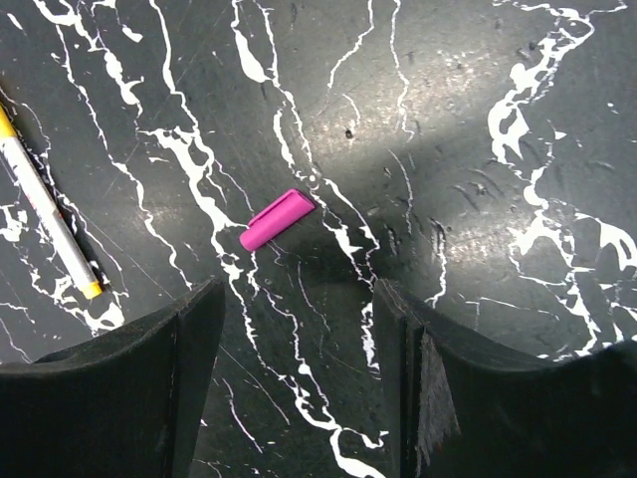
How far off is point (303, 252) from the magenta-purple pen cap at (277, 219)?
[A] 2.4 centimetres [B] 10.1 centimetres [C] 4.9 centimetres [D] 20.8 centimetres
A
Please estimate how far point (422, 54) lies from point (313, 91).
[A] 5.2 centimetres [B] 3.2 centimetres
A
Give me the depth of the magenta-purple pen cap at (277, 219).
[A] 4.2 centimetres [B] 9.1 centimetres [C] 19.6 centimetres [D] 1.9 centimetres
C
